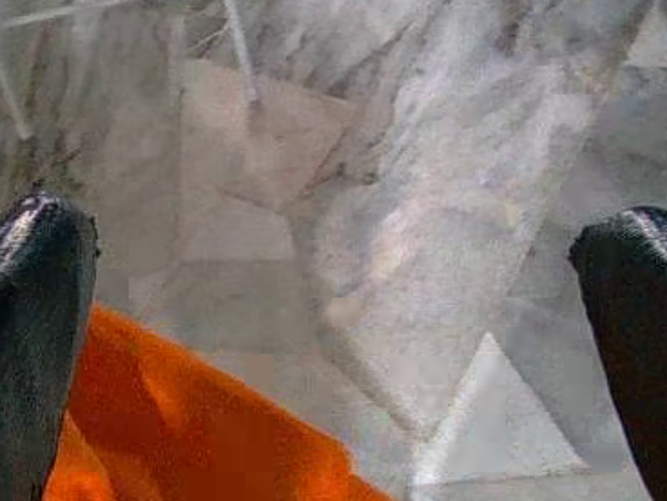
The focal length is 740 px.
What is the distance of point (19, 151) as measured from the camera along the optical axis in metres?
1.172

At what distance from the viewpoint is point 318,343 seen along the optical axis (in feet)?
2.906

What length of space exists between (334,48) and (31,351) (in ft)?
3.538

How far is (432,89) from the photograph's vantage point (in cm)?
102.0

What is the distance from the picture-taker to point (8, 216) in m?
0.084

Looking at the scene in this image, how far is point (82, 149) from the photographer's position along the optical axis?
44.78 inches

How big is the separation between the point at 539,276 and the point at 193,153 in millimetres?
520

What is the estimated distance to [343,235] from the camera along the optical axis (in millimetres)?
947

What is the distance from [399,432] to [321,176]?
1.171 feet

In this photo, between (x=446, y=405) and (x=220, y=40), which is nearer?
(x=446, y=405)

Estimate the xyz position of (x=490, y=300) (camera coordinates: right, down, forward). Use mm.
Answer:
(177, 56, 861)

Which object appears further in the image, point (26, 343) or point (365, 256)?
point (365, 256)

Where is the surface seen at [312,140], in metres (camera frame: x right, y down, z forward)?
(-0.031, -0.155, 1.030)

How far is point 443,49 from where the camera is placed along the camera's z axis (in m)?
1.052

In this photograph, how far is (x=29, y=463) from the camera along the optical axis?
7.7 centimetres

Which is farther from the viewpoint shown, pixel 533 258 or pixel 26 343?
pixel 533 258

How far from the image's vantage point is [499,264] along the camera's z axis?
2.884ft

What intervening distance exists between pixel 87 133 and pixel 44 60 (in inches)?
9.21

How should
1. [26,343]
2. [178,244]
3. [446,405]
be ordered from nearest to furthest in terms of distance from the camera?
[26,343] < [446,405] < [178,244]

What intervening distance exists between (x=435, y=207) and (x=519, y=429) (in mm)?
285

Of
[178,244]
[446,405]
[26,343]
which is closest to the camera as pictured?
[26,343]

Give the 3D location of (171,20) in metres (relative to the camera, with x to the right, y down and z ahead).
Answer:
(-0.283, -0.398, 1.236)
